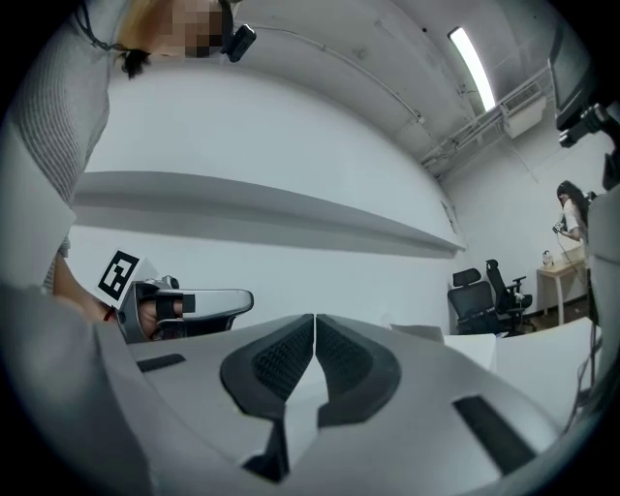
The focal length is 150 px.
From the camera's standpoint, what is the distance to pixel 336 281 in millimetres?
668

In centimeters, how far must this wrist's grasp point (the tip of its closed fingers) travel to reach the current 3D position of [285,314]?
46.9

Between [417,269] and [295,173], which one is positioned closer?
[295,173]

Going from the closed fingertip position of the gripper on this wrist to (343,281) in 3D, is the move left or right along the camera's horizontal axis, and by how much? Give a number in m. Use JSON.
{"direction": "right", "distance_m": 0.162}

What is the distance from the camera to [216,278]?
44.2 cm

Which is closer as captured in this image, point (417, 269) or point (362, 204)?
point (362, 204)

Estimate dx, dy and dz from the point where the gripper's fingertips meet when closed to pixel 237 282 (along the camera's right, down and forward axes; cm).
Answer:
(-25.1, 7.7, 36.7)

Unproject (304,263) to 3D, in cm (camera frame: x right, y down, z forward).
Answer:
(-2.9, 7.6, 62.3)

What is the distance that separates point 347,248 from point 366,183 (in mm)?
403

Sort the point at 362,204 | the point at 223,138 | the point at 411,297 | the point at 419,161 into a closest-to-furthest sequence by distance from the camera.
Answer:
1. the point at 223,138
2. the point at 362,204
3. the point at 411,297
4. the point at 419,161

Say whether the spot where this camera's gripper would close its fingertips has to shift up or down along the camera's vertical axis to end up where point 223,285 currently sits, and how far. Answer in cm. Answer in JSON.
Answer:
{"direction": "down", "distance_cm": 8.3}

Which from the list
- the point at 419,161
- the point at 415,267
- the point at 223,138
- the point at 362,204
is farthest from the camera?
the point at 419,161

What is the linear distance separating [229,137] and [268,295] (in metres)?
0.657

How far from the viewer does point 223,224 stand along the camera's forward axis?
50.8cm

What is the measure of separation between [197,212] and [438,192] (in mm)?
3253

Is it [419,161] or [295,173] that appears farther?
[419,161]

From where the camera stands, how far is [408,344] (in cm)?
6.0

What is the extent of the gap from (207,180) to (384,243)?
40.17 inches

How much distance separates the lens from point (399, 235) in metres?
1.049

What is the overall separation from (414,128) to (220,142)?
2.641 metres

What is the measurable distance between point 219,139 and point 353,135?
1.044m

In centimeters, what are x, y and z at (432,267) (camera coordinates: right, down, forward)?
(127.0, 23.7, 126.9)

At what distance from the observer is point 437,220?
1.356 m

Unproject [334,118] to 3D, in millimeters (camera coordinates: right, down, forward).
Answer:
(199, -1083, 1013)

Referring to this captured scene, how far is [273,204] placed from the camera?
1.888 feet

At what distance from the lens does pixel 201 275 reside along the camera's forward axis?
41.8cm

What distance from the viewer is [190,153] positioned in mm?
377
